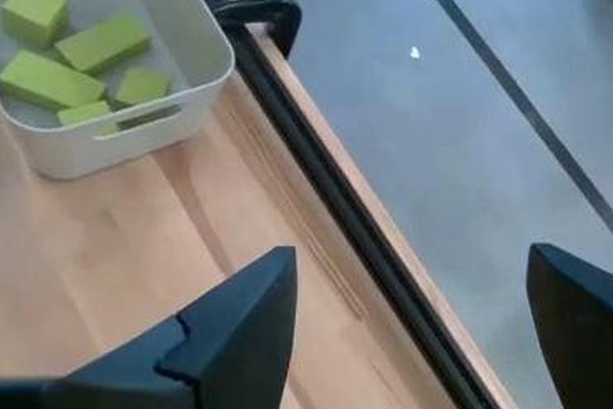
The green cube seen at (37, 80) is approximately 33 mm in width.
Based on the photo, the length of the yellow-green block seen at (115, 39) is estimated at 62 mm.
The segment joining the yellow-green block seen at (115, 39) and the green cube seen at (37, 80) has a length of 65 mm.
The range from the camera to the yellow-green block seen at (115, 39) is 401 mm.
